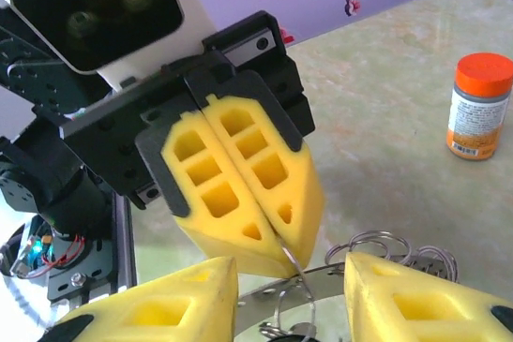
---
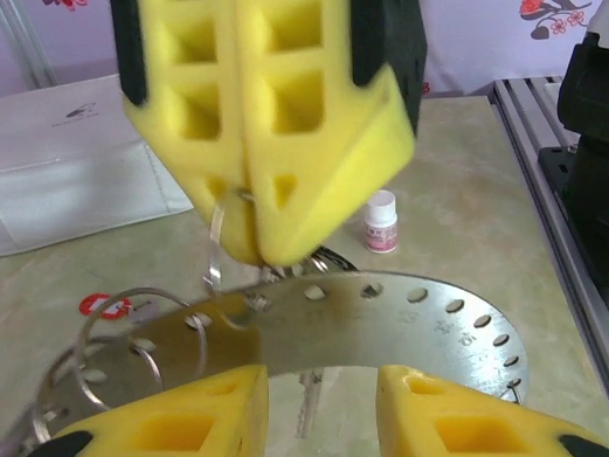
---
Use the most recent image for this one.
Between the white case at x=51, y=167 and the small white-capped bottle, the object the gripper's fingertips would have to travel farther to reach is the white case.
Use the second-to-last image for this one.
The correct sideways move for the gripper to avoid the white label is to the left.
